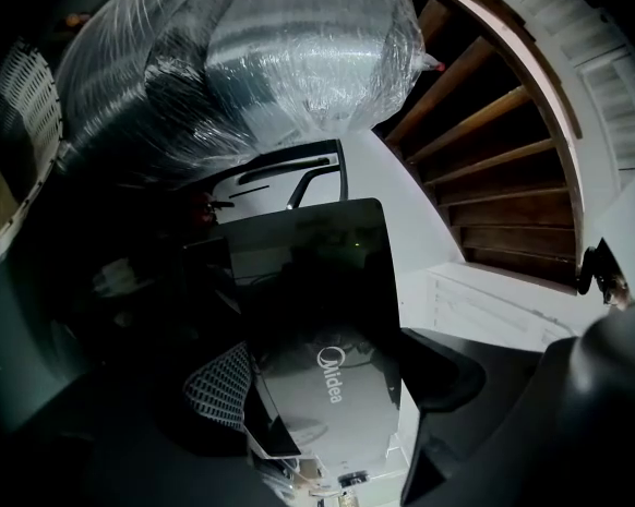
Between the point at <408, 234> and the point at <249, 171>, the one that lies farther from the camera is the point at <408, 234>.
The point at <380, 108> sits 0.33 m from the camera.
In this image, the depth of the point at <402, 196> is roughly 1.42 m.
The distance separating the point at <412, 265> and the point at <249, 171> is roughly 1.68 m.
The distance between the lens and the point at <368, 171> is 1.38 m.
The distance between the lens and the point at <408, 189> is 1.40 m.
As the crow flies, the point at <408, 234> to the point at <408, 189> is 0.45 m.
